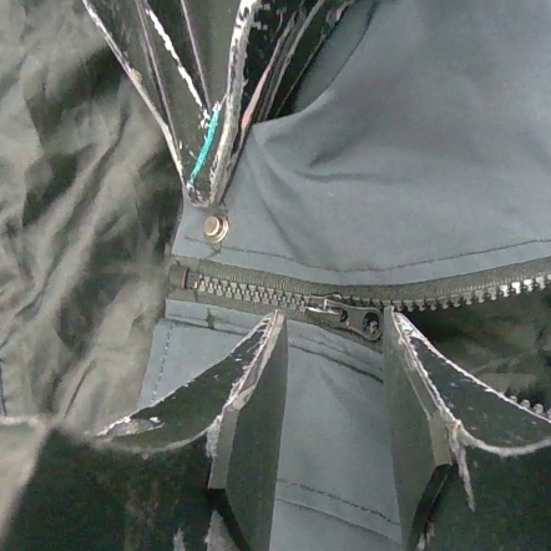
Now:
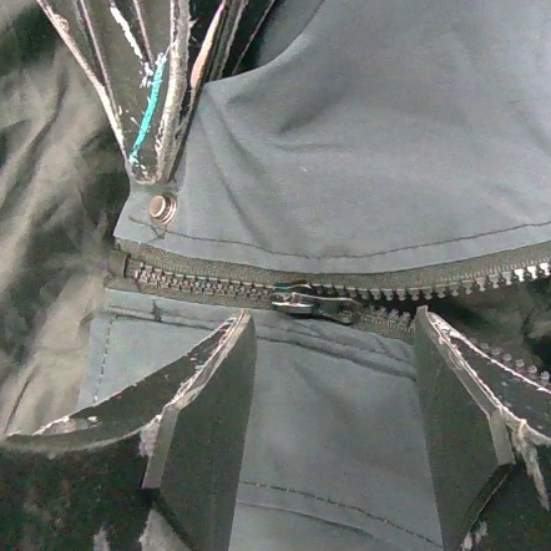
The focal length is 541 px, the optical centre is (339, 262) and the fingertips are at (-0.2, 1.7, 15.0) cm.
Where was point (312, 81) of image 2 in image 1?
[339, 122]
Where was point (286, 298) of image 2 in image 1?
[319, 305]
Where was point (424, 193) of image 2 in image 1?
[439, 214]
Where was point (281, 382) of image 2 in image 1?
[309, 385]
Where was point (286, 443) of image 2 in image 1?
[314, 445]
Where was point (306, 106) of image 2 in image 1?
[333, 143]
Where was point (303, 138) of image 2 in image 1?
[331, 169]
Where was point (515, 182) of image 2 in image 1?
[523, 204]
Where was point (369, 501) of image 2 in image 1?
[382, 505]
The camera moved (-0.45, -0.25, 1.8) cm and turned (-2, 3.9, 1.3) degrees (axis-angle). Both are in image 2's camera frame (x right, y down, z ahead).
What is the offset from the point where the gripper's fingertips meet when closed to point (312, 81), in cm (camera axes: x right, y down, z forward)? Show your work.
Same point in image 1: (339, 122)
Lens distortion: too large to triangulate
Depth by eye ≈ 14.4 cm
Right of the camera = (x - centre x) × depth / focal length = (312 - 339) × 14.4 / 541 = -0.7 cm
Down from the camera = (y - centre y) × depth / focal length = (81 - 262) × 14.4 / 541 = -4.8 cm
Offset = (right, down, depth) - fingertips = (-0.7, -4.8, 14.4) - (-0.2, 1.7, 15.0) = (-0.5, -6.5, -0.6) cm
Between the fingers? no
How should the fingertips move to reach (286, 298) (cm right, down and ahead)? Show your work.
Same point in image 1: (319, 305)
Lens distortion: small
Corrected for the turn = (319, 305) rotated by (2, -3.9, -1.3) degrees = (283, 287)
Disparity in y = 287 - 298 = -11 px
Pixels from centre = 287 - 262 = 25 px
Depth = (focal length × move down - pixels from centre × move ahead) / disparity = (541 × (-0.25) - 25 × 1.8) / (-11) = (-135.25 - 45) / (-11) = -180.25 / (-11) = 16.4 cm
Right of the camera = (x - centre x) × depth / focal length = (286 - 339) × 16.4 / 541 = -1.6 cm
Down from the camera = (y - centre y) × depth / focal length = (298 - 262) × 16.4 / 541 = 1.1 cm
Offset = (right, down, depth) - fingertips = (-1.6, 1.1, 16.4) - (-0.2, 1.7, 15.0) = (-1.4, -0.6, 1.4) cm
Between the fingers? maybe
